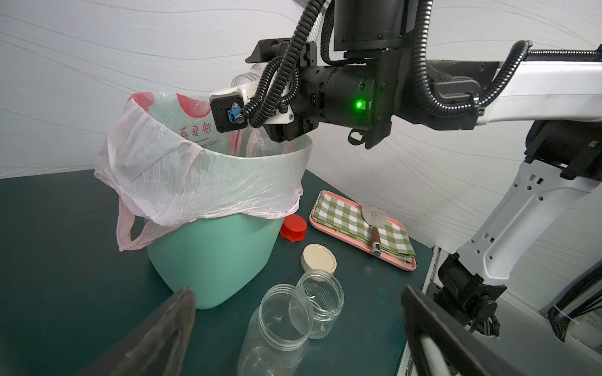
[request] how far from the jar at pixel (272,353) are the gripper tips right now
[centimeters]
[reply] 16.8 cm
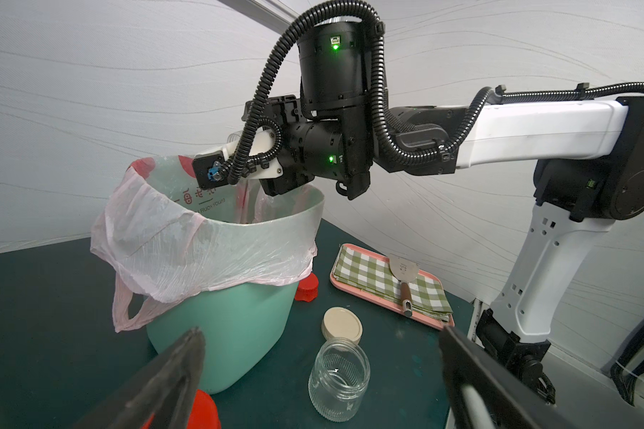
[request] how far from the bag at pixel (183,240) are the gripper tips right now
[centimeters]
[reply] 18.3 cm
